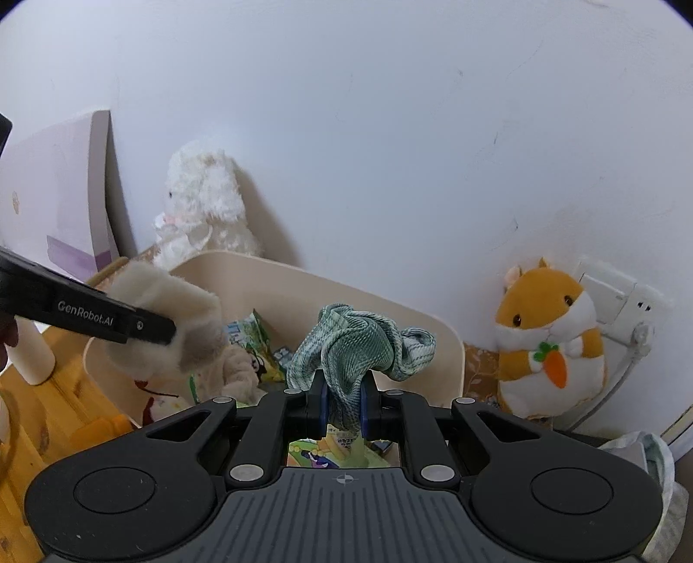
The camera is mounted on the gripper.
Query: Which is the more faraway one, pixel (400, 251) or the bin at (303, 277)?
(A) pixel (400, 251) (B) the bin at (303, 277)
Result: (A)
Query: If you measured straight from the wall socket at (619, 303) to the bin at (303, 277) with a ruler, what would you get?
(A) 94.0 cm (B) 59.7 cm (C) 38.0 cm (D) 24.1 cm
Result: (C)
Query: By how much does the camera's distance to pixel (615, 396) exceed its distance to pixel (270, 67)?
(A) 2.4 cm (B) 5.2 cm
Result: (B)
